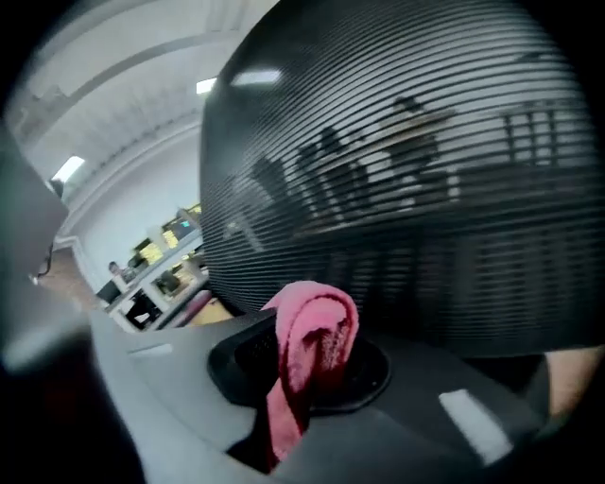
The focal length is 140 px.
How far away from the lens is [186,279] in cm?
229.9

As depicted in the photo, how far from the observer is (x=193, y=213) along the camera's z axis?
4.283 feet

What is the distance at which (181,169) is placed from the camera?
208.7 cm

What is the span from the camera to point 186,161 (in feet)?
6.882

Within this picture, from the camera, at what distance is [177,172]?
6.715ft

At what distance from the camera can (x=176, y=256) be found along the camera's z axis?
25.38 inches
